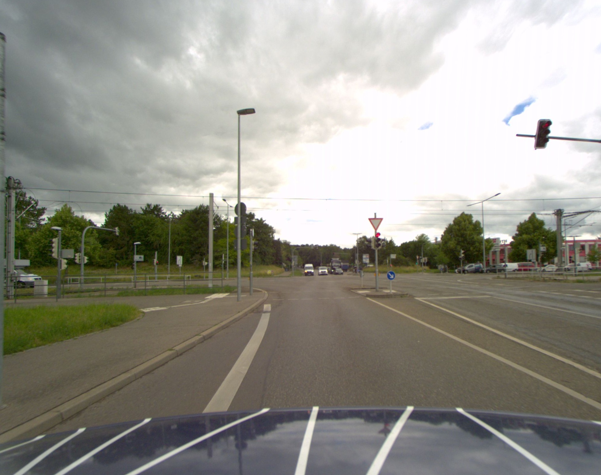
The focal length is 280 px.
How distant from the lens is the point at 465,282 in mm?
23200

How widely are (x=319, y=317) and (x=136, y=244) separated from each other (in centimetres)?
6932

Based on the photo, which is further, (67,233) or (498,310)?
(67,233)

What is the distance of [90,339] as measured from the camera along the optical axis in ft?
22.0

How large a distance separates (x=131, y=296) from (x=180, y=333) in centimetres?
1229

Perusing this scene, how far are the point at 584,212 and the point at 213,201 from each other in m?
39.2

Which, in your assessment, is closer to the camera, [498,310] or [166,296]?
[498,310]

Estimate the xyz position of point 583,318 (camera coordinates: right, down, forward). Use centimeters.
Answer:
(753, 213, 681)

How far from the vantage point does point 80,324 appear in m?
7.50

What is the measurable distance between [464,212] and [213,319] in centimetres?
6381

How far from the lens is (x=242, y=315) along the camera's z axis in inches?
345

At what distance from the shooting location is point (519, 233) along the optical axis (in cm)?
5876

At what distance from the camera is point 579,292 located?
1157 centimetres

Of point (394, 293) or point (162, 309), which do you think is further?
point (394, 293)

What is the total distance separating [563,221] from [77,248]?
61008 mm

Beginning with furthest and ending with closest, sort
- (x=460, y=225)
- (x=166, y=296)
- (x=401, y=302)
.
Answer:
1. (x=460, y=225)
2. (x=166, y=296)
3. (x=401, y=302)

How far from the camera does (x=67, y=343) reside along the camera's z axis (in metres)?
6.27

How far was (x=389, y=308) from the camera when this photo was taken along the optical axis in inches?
380

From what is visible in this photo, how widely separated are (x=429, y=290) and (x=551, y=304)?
6.39 m

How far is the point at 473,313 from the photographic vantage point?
8176 millimetres

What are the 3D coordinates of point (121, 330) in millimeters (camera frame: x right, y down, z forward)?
(-4848, 2537, 7672)

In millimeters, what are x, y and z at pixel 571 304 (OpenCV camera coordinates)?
(9288, 2278, 8841)

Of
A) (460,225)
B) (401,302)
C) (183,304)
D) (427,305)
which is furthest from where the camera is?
(460,225)
